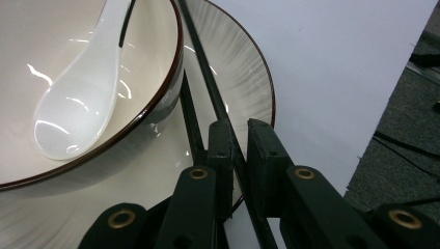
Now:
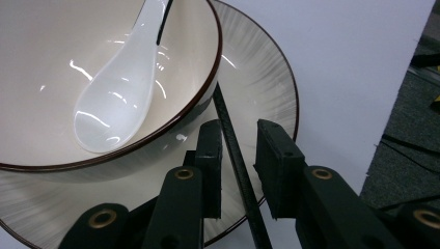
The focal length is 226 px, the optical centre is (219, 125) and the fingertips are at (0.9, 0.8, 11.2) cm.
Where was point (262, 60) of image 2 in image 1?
[242, 63]
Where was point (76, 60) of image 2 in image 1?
[36, 62]
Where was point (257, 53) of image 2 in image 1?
[238, 55]
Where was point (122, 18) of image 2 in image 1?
[85, 17]
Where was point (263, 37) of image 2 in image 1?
[244, 38]
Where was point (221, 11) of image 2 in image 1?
[202, 9]
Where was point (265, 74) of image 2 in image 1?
[245, 77]
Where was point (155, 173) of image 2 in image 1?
[124, 180]
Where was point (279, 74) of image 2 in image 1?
[260, 78]
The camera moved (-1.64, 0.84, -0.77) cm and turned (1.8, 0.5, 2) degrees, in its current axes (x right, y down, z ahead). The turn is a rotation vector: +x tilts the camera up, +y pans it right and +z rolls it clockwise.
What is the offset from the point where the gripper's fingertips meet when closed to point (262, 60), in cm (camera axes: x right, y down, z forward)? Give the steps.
Same point in image 1: (242, 63)
Lens distortion: small
With the camera's turn undone = (242, 63) rotated by (-1.8, -0.5, -2) degrees = (238, 70)
Shift in x = 238 - 262 = -24 px
Pixels from centre = 238 - 219 = 19 px
Depth = (focal length * move right - pixels from centre * move ahead) / shift = (226 * (-1.64) - 19 * (-0.77)) / (-24) = (-370.64 - (-14.63)) / (-24) = -356.01 / (-24) = 14.8 cm
Right of the camera = (x - centre x) * depth / focal length = (262 - 219) * 14.8 / 226 = 2.8 cm
Down from the camera = (y - centre y) * depth / focal length = (60 - 125) * 14.8 / 226 = -4.3 cm
Offset = (right, down, depth) - fingertips = (2.8, -4.3, 14.8) - (0.9, 0.8, 11.2) = (1.9, -5.1, 3.6) cm
Would closing now pinch that exact spot? no
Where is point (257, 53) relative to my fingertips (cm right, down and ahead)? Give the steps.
Same point in image 1: (238, 55)
Lens distortion: small
With the camera's turn undone = (238, 55) rotated by (-1.8, -0.5, -2) degrees = (234, 62)
Shift in x = 234 - 257 = -23 px
Pixels from centre = 234 - 219 = 15 px
Depth = (focal length * move right - pixels from centre * move ahead) / shift = (226 * (-1.64) - 15 * (-0.77)) / (-23) = (-370.64 - (-11.55)) / (-23) = -359.09 / (-23) = 15.6 cm
Right of the camera = (x - centre x) * depth / focal length = (257 - 219) * 15.6 / 226 = 2.6 cm
Down from the camera = (y - centre y) * depth / focal length = (53 - 125) * 15.6 / 226 = -5.0 cm
Offset = (right, down, depth) - fingertips = (2.6, -5.0, 15.6) - (0.9, 0.8, 11.2) = (1.7, -5.8, 4.4) cm
Would closing now pinch that exact spot? no
